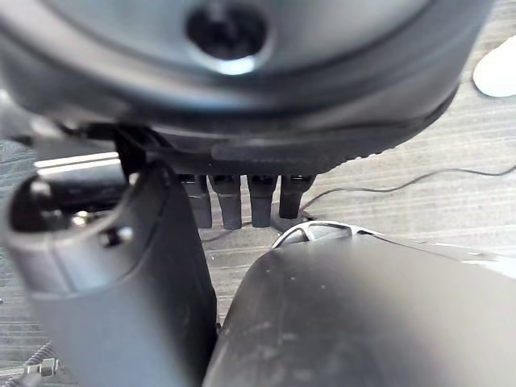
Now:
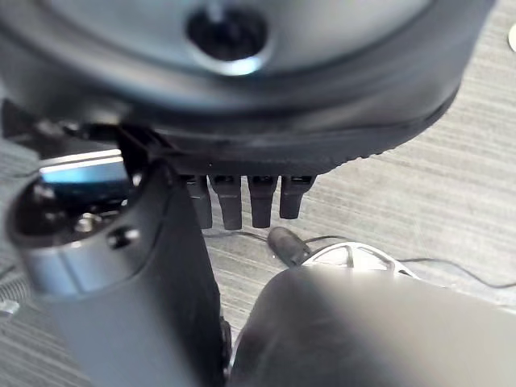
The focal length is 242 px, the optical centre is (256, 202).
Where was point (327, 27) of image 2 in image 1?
moved
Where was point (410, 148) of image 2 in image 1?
hidden
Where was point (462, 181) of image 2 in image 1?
hidden
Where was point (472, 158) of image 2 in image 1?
hidden
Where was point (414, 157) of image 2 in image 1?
hidden
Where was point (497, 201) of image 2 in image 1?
[481, 108]
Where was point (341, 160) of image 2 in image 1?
on the gripper
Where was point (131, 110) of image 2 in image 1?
on the gripper
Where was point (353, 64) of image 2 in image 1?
on the gripper
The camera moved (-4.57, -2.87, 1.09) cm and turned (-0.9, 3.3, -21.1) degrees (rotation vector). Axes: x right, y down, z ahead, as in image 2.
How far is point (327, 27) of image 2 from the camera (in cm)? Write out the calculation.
In image 1: it moved, so can't triangulate
Depth ≈ 4.5 cm
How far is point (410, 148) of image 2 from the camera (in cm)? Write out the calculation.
In image 1: hidden, so can't triangulate
Depth ≈ 62.3 cm
